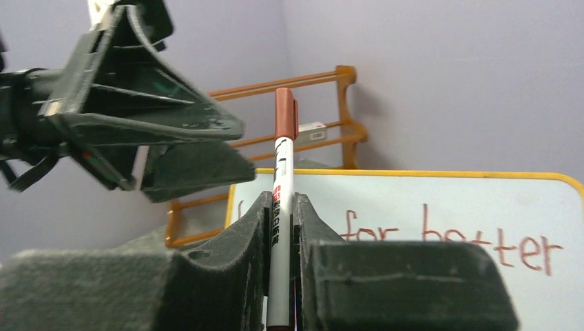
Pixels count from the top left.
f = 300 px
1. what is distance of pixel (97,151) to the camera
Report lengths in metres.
I'd say 0.161 m.
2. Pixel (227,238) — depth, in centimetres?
Roughly 9.1 cm from the viewpoint.
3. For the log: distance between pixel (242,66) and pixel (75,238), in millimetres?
Just about 579 mm.
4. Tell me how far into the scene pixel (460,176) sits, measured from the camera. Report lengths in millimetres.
I'd say 285 mm.
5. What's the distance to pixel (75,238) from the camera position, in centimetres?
65.5 cm.
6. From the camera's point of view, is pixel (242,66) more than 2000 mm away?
No.
